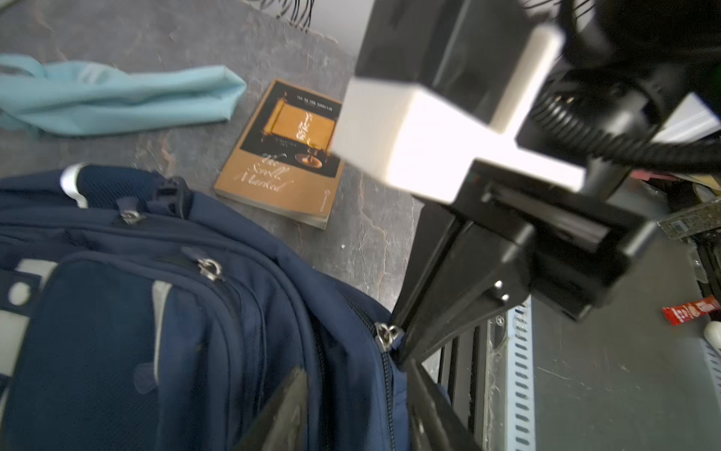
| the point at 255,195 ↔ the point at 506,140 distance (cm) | 30.1 |
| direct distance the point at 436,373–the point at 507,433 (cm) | 10.1 |
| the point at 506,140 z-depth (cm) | 7.0 |
